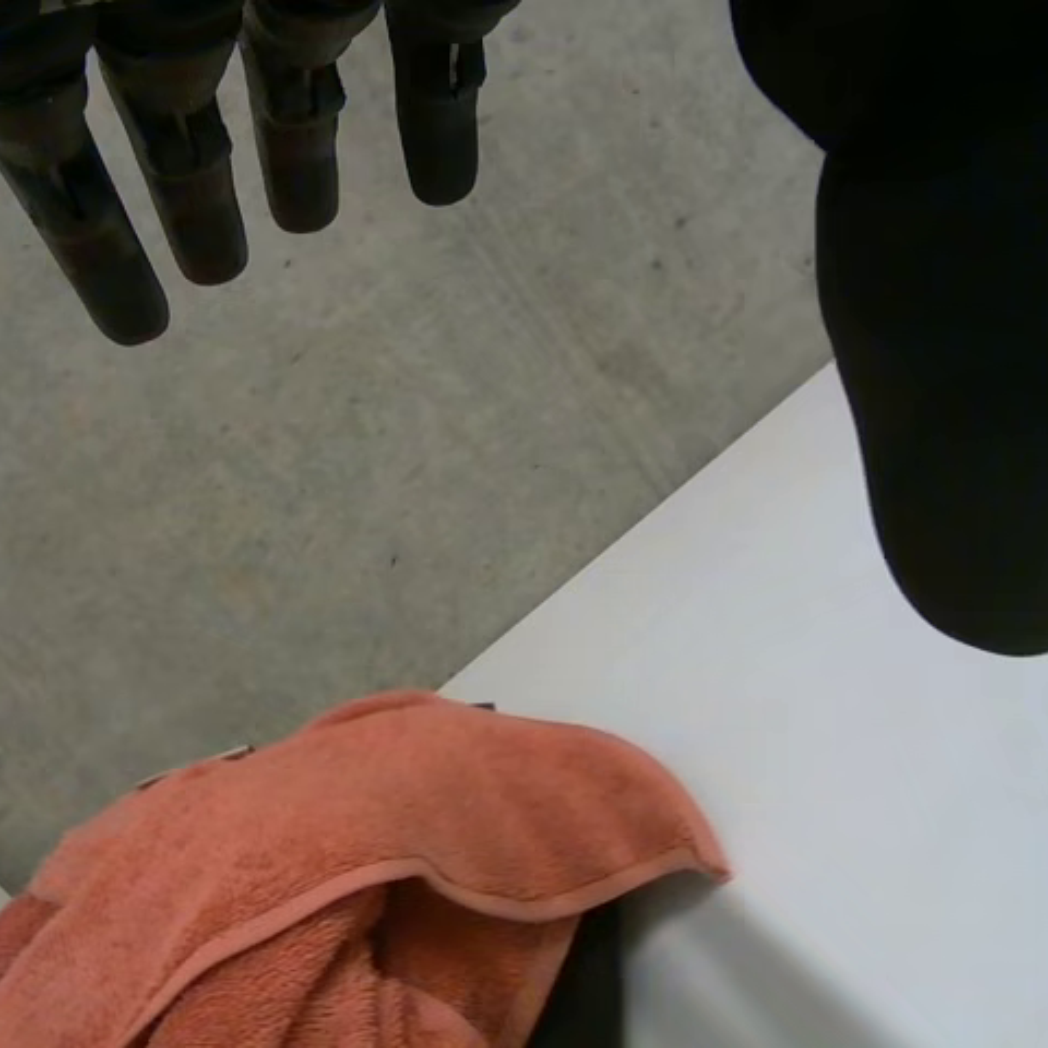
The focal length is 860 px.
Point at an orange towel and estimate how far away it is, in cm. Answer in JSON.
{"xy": [356, 876], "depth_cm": 25.7}
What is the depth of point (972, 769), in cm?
26.5
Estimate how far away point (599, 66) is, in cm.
65.7
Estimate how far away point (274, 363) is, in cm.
61.9
